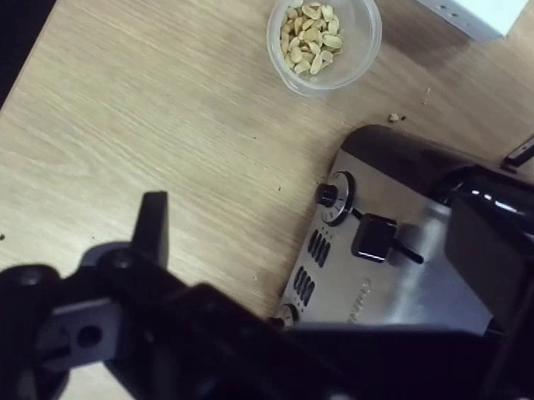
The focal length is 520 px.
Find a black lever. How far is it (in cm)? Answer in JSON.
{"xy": [374, 238], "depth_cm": 38.2}
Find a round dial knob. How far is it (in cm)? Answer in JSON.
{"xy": [330, 196], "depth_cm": 46.7}
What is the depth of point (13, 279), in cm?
10.5
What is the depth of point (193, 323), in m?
0.088
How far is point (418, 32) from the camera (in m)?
0.505
